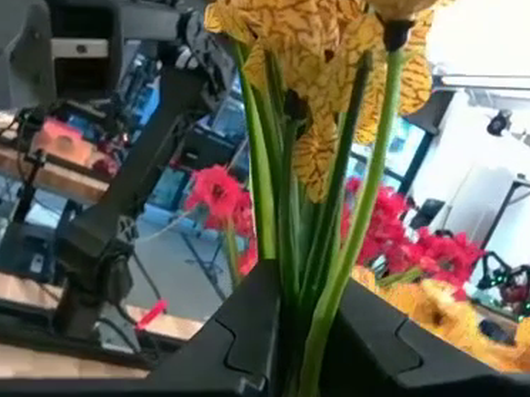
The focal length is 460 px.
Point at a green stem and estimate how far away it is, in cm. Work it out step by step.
Location: (262, 182)
Endpoints: (251, 90), (270, 258)
Span in pixels = √((270 - 251)² + (258 - 90)²) = 169 px
True span ≈ 3.7 cm
Depth = focal length × true span / span in pixels = 460 × 3.7 / 169 = 10.1 cm
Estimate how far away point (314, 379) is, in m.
0.088
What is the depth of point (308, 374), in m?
0.088
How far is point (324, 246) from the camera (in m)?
0.094
